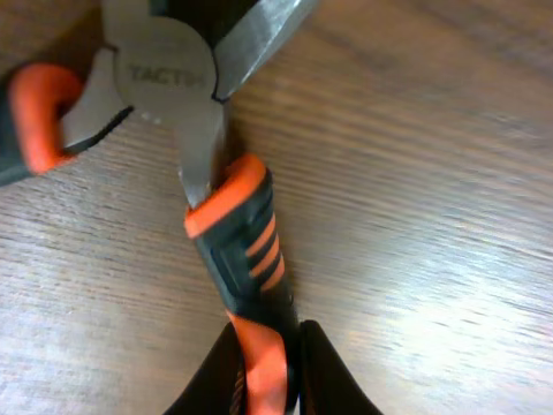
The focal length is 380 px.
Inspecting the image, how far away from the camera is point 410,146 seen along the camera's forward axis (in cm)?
8.0

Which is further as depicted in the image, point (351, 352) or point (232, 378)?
point (351, 352)

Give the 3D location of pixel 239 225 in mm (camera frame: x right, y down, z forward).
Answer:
(-7, 3, 72)

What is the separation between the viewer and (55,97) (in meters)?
0.07

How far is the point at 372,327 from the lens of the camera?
0.344ft

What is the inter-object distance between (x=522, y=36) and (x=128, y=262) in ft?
0.32

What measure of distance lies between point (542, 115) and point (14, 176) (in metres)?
0.11

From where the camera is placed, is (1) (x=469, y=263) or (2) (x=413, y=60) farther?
(1) (x=469, y=263)

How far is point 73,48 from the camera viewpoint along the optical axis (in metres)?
0.07

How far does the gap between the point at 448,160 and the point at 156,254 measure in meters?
0.07

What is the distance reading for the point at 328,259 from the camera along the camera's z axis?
93 mm

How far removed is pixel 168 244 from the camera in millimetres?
91

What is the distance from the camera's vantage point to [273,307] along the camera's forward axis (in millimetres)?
80

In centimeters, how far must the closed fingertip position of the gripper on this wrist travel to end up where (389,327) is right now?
3.4

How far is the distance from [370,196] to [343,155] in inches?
0.48

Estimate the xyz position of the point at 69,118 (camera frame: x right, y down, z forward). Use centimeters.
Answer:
(-3.8, -1.6, 6.8)

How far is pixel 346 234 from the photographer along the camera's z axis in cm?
9.0

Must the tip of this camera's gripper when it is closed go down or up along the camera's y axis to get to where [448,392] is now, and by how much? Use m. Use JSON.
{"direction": "down", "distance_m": 0.025}

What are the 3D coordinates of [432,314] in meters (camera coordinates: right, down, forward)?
(0.043, 0.029, 0.102)

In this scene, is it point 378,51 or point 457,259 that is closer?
point 378,51

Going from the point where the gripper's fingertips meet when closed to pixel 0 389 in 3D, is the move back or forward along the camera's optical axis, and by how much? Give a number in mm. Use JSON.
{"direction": "forward", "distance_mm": 21}

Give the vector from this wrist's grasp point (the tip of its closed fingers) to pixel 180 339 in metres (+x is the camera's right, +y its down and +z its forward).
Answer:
(-0.026, 0.004, 0.011)

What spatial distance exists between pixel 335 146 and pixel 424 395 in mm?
91

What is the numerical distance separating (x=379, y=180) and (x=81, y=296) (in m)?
0.08

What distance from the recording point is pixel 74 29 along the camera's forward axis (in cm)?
6.8
